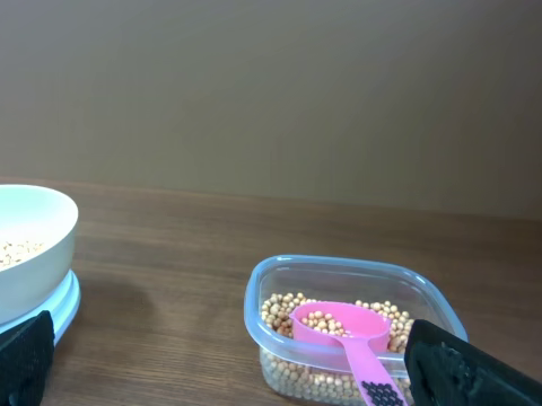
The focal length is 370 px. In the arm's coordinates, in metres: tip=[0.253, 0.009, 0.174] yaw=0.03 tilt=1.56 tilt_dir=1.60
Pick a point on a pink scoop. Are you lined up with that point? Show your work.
Pink scoop: at (366, 325)
Going straight down, the gripper lands: below the picture
Gap right in the picture ≈ 0.120 m
Gap up in the picture ≈ 0.160 m
Picture right, in the arm's axes = (cos(yaw), sin(yaw)) = (cos(0.03), sin(0.03)) = (1.000, 0.030)
Picture up, in the arm's axes = (-sin(yaw), cos(yaw)) = (-0.030, 1.000)
Move = gap right × picture right + gap up × picture up = 0.120 × (1.000, 0.030) + 0.160 × (-0.030, 1.000) = (0.115, 0.164) m
Target = tip + move = (0.253, 0.009) + (0.115, 0.164) = (0.368, 0.173) m
Distance to move = √(0.115² + 0.164²) = 0.200 m
Lined up (within 0.02 m)? 0.200 ≥ 0.02, so no
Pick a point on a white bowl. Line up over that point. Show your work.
White bowl: at (7, 212)
Going straight down, the gripper lands: below the picture
Gap right in the picture ≈ -0.225 m
Gap up in the picture ≈ 0.263 m
Picture right, in the arm's axes = (cos(yaw), sin(yaw)) = (cos(0.03), sin(0.03)) = (1.000, 0.030)
Picture up, in the arm's axes = (-sin(yaw), cos(yaw)) = (-0.030, 1.000)
Move = gap right × picture right + gap up × picture up = -0.225 × (1.000, 0.030) + 0.263 × (-0.030, 1.000) = (-0.233, 0.256) m
Target = tip + move = (0.253, 0.009) + (-0.233, 0.256) = (0.020, 0.265) m
Distance to move = √((-0.233)² + 0.256²) = 0.346 m
Lined up already (within 0.02 m)? 0.346 ≥ 0.02, so no
